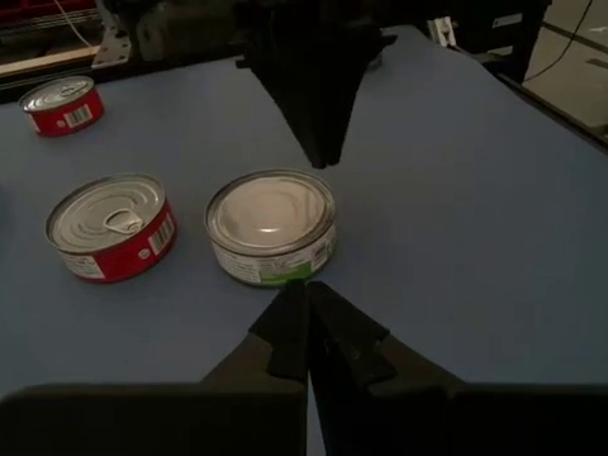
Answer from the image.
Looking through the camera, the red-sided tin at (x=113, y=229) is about 27.3cm away.
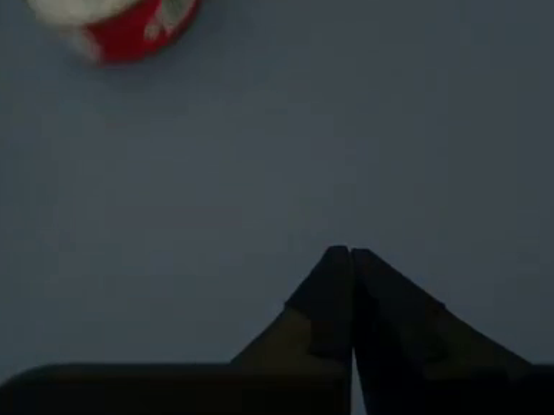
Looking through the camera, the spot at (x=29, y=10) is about 26.3cm away.
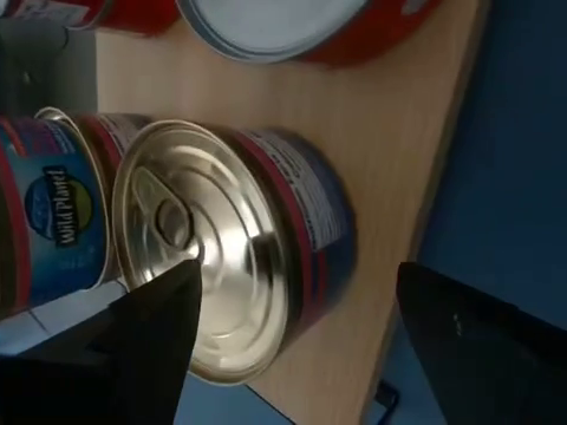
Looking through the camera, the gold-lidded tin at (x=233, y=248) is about 10.7cm away.
